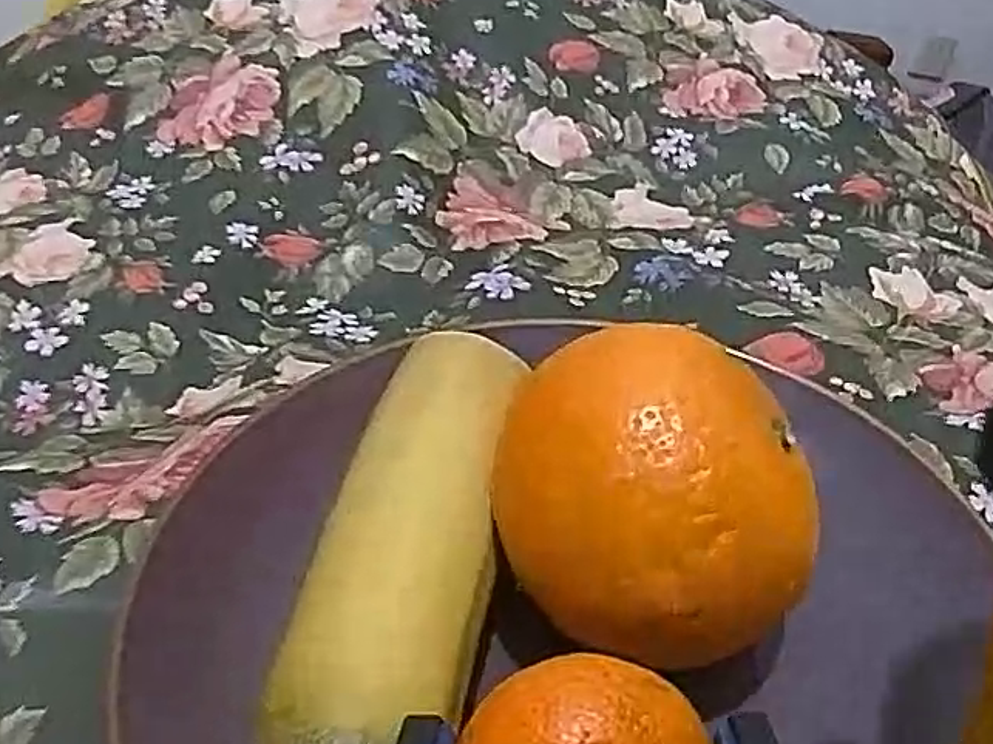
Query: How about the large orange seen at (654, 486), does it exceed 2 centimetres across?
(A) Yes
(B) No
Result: (A) Yes
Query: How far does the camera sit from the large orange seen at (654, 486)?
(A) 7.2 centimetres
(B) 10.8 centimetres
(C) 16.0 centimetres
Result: (C) 16.0 centimetres
